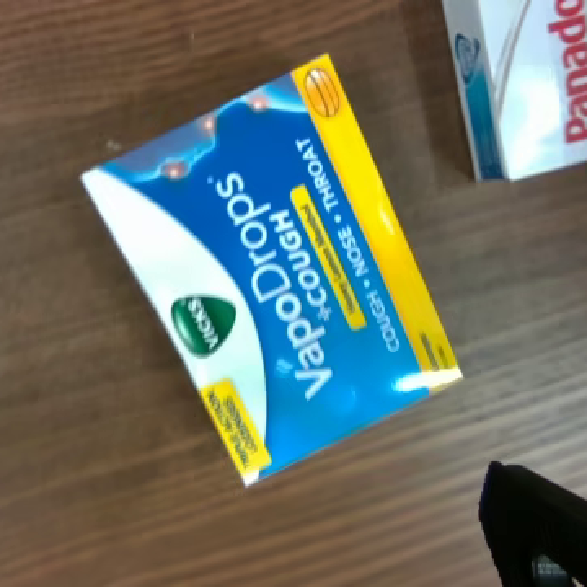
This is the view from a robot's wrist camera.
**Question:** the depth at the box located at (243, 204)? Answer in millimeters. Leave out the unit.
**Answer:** 155

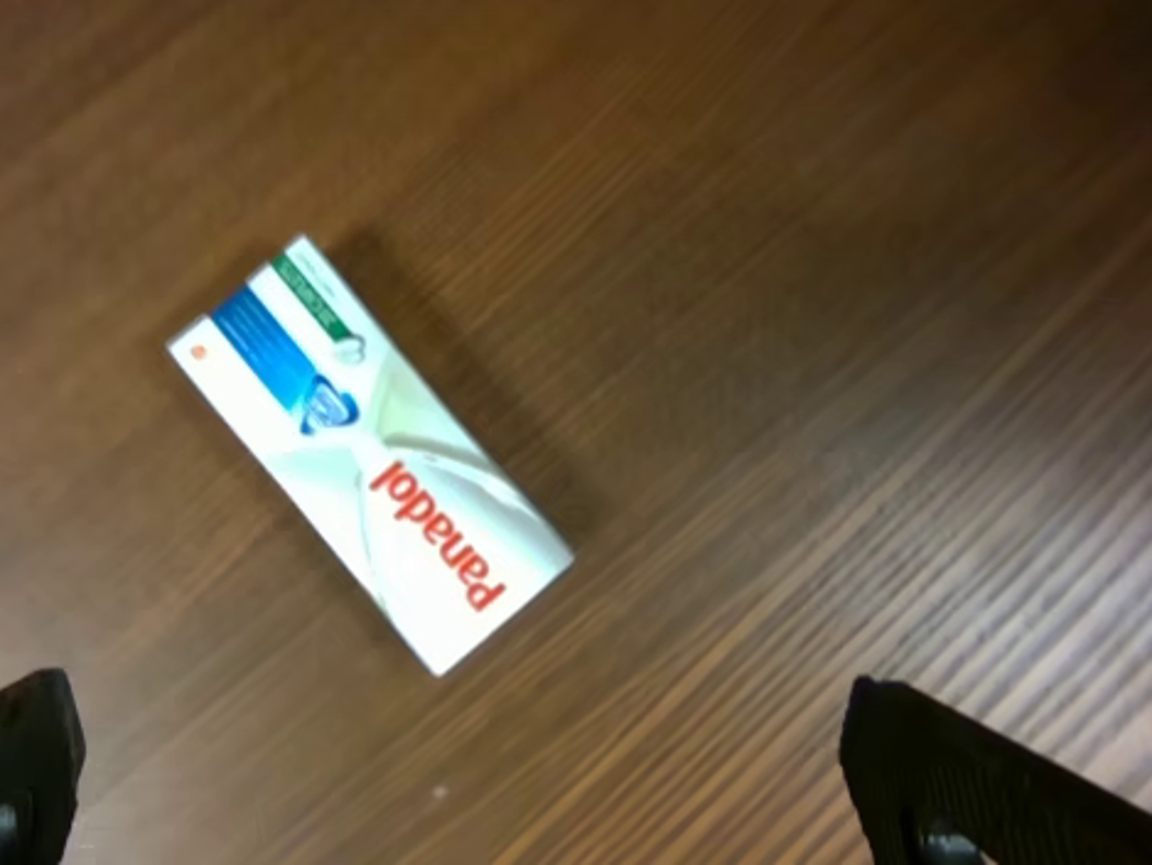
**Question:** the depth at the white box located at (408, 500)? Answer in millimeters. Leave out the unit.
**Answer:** 221

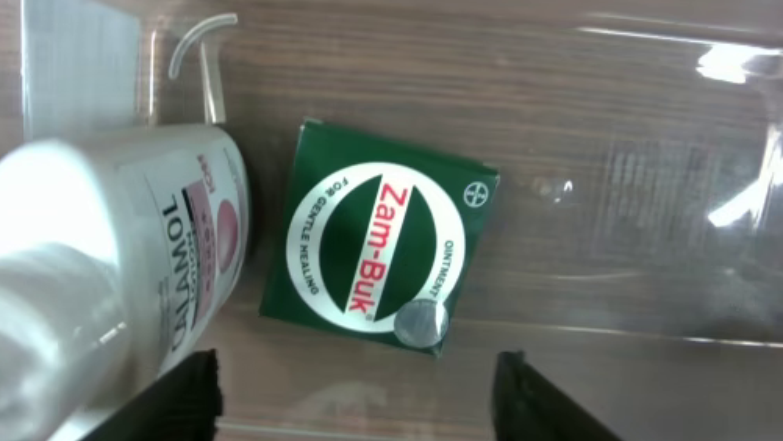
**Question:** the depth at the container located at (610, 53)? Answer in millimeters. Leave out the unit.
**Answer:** 180

